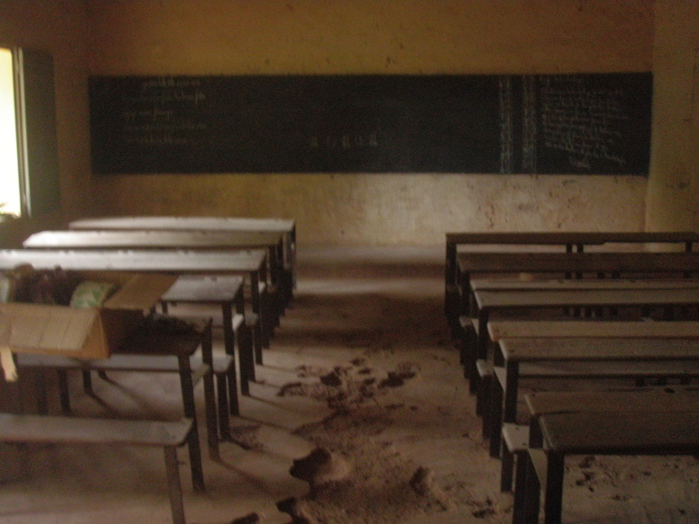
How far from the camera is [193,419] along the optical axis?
7.25 feet

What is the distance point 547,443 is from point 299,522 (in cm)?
92

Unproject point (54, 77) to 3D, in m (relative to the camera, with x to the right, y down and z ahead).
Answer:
(-2.41, -1.51, 5.77)

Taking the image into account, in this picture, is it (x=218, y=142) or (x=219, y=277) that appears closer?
(x=219, y=277)

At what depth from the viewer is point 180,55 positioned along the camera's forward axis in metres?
6.42

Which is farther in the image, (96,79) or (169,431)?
(96,79)

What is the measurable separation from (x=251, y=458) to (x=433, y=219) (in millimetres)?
4314

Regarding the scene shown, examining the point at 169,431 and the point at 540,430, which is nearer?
the point at 540,430

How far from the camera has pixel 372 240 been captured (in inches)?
262

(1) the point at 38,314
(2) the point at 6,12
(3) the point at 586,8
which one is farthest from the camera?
(3) the point at 586,8

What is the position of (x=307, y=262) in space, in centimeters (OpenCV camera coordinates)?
(-36, 0, 598)

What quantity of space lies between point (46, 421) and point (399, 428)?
131 centimetres

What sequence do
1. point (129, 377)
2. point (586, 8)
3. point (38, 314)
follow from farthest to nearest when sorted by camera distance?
point (586, 8) → point (129, 377) → point (38, 314)

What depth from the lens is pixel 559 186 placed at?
21.2ft

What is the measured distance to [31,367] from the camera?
8.27ft

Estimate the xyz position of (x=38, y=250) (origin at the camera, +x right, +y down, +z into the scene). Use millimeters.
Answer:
(-1618, -61, 3666)

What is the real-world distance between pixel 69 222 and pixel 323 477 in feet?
14.5

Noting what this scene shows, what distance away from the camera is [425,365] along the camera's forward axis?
355 cm

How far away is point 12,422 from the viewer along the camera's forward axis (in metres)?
2.14

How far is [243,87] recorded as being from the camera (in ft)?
21.1

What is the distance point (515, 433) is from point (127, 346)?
1.20 metres

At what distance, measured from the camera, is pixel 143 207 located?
6621mm

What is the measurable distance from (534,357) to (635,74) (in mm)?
5118
